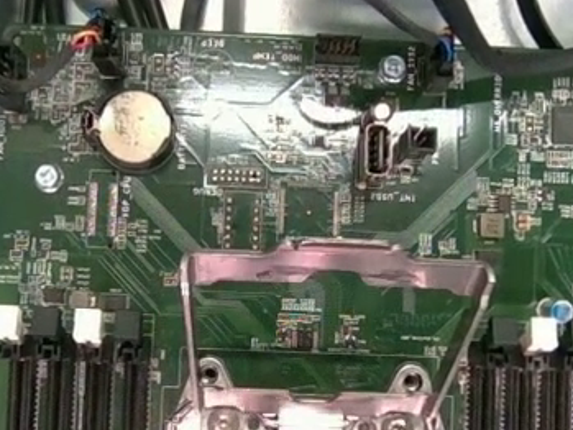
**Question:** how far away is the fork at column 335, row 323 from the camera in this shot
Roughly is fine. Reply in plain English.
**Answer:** No fork in view, so I can't say.

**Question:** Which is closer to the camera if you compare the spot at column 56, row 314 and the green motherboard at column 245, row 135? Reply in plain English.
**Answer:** Between the spot at column 56, row 314 and the green motherboard at column 245, row 135, the one that comes first in depth is the spot at column 56, row 314.

